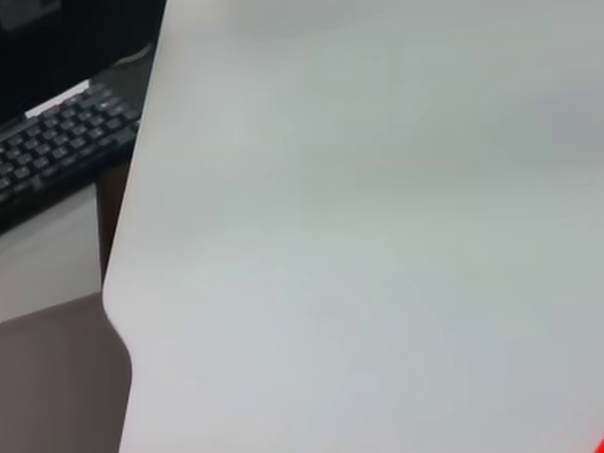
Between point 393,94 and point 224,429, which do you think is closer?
point 224,429

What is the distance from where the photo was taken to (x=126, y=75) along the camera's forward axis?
97.1 cm

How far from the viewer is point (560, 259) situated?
1.310ft

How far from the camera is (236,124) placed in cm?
53.8

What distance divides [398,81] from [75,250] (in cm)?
39.4

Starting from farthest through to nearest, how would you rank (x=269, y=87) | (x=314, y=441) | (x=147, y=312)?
(x=269, y=87), (x=147, y=312), (x=314, y=441)

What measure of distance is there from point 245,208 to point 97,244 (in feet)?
1.181

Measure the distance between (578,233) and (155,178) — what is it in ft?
0.775

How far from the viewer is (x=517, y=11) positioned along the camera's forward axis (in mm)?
542

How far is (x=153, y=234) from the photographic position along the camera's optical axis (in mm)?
487

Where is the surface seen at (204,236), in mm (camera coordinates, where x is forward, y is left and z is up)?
(475, 50, -5)

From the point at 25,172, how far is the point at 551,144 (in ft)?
1.911

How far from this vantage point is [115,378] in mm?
816

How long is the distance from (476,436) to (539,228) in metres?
0.111

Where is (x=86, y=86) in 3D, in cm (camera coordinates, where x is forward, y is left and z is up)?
(97.5, 22.1, 14.4)

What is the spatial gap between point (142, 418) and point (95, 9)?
0.493 metres

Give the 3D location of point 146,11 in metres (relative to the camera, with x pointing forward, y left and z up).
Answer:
(0.831, 0.137, 0.190)

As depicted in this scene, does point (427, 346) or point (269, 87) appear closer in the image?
point (427, 346)

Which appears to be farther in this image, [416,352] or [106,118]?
[106,118]

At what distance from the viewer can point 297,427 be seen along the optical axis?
37.5cm

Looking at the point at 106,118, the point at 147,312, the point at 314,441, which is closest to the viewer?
the point at 314,441

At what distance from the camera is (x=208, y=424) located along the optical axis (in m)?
0.389

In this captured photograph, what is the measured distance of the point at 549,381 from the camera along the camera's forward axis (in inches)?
14.08
